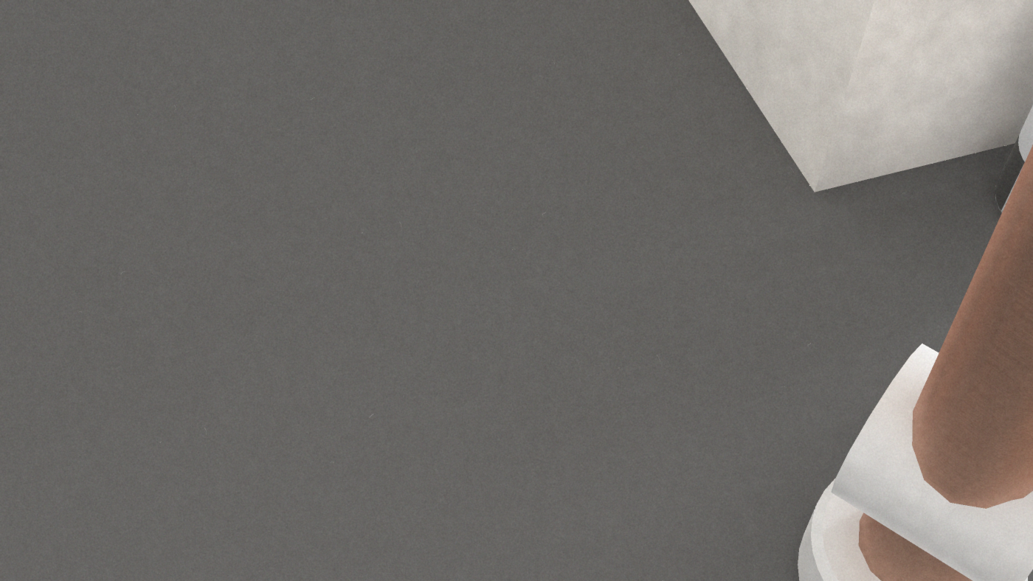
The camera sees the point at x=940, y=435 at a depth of 46.2 centimeters.
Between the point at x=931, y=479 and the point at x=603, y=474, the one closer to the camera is the point at x=931, y=479.
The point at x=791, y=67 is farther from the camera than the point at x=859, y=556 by 16.9 centimeters.
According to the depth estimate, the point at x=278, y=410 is 63.1 centimeters from the camera.
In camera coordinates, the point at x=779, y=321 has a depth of 67.7 centimeters.
